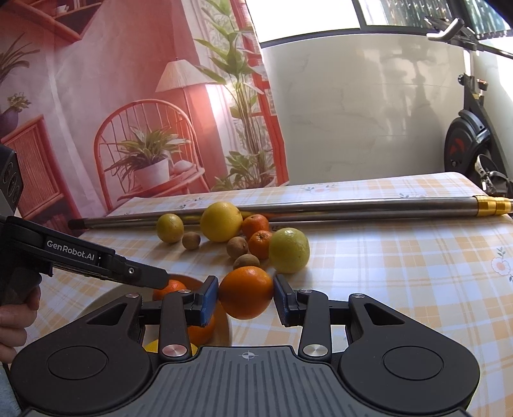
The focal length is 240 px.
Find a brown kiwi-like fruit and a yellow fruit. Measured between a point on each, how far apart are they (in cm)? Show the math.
Brown kiwi-like fruit: at (237, 245), depth ≈ 29.4 cm
Yellow fruit: at (221, 219), depth ≈ 32.3 cm
Gap across the image ≈ 4.0 cm
Depth gap = 32.3 - 29.4 = 2.9 cm
Straight-line distance = sqrt(gap across the image^2 + depth gap^2) = sqrt(4.0^2 + 2.9^2) = 4.9 cm
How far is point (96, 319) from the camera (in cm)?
6.8
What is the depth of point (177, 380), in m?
0.05
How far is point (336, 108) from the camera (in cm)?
116.0
